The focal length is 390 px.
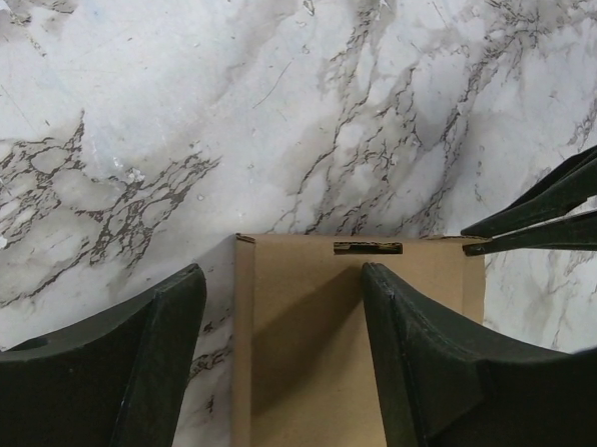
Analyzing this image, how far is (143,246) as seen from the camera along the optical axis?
0.17m

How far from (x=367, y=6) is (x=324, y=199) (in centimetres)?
12.1

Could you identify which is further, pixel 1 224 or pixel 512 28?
pixel 512 28

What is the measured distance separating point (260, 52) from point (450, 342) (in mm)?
170

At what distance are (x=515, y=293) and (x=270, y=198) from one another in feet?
0.76

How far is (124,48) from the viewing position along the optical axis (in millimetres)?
164

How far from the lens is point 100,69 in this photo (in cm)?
15.9

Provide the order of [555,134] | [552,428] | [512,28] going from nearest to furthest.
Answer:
[552,428] → [512,28] → [555,134]

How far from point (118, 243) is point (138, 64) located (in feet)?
0.25

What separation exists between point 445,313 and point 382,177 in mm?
153

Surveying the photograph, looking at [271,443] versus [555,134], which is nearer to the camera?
[271,443]

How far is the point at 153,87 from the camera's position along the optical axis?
0.17 m

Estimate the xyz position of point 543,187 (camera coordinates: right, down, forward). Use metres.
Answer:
(0.130, -0.019, 0.205)

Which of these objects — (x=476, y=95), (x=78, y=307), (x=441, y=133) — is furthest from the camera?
(x=476, y=95)

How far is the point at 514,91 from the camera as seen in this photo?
0.31 meters

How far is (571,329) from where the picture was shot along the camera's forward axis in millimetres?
362

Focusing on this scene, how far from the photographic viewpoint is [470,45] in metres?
0.28

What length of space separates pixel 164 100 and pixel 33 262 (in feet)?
0.28

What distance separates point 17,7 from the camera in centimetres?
14.5

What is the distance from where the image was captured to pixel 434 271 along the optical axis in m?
0.17

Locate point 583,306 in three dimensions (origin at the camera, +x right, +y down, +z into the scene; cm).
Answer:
(27.7, 8.1, 37.5)

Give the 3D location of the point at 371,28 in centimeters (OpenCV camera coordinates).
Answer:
(4.4, -11.8, 23.5)
